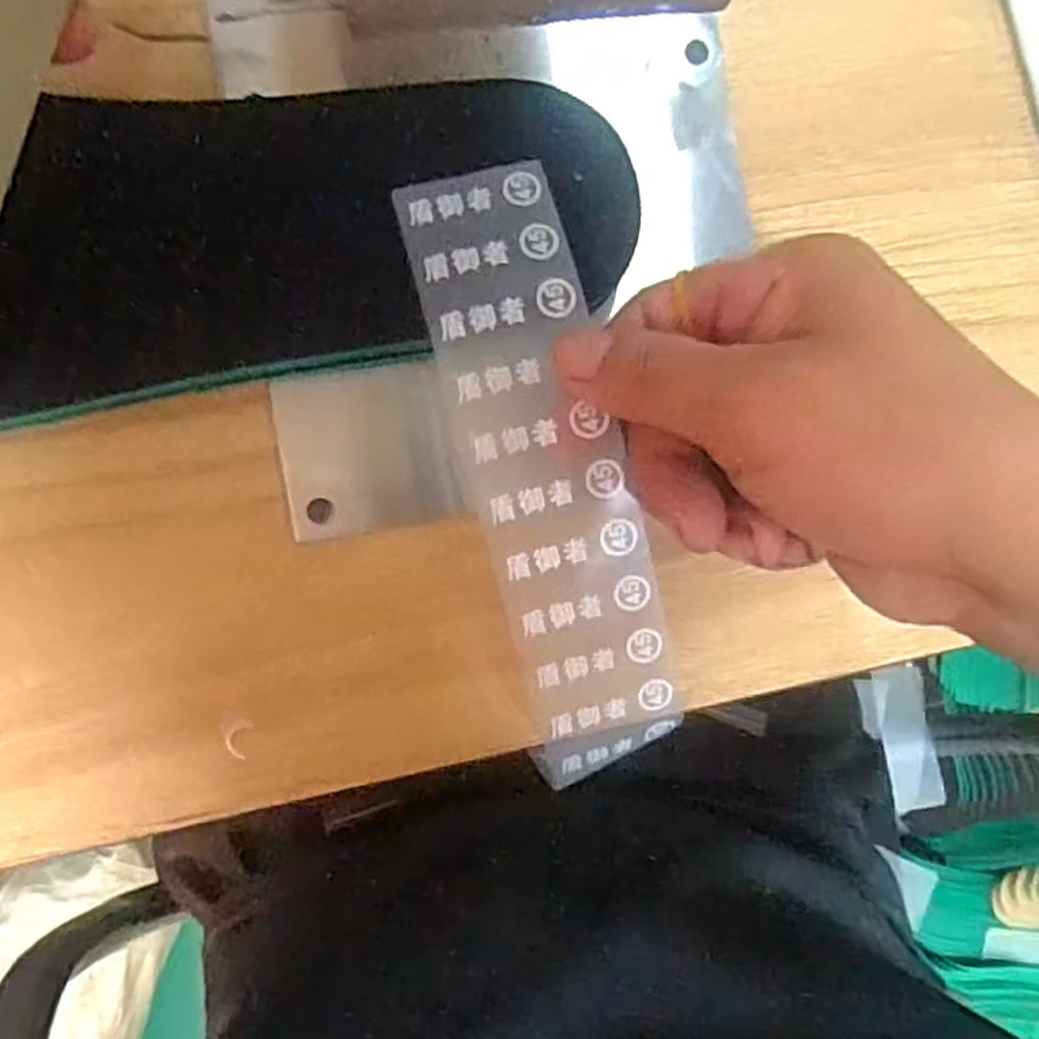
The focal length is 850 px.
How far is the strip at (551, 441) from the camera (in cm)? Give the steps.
Edges: (468, 175), (619, 758)
True size ≈ 16.3 cm
Apparent size = √((619 - 468)² + (758 - 175)²) = 602 px
Depth = focal length · true size / apparent size = 850 · 16.3 / 602 = 23.0 cm
